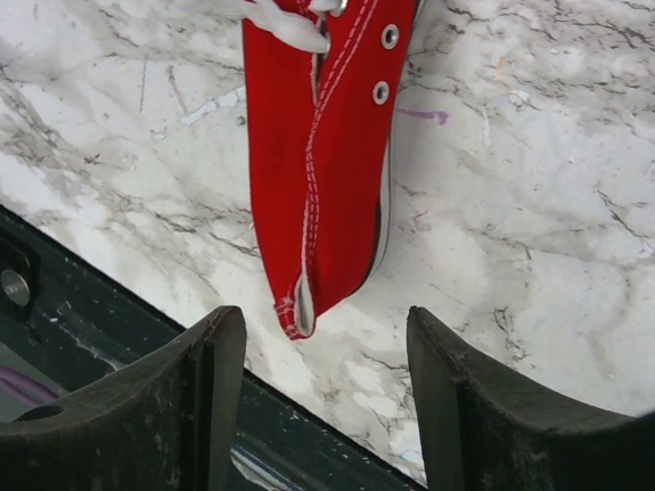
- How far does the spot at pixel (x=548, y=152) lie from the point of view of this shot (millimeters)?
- I'd say 204 millimeters.
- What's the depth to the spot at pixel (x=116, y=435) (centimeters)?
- 6.6 centimeters.
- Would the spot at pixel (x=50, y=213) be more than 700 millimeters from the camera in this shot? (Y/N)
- N
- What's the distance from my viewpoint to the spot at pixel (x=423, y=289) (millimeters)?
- Around 249 millimeters.
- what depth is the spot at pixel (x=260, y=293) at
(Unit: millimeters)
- That's 293 millimeters.
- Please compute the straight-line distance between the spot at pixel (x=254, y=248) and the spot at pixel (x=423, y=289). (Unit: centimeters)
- Just about 9.9 centimeters.
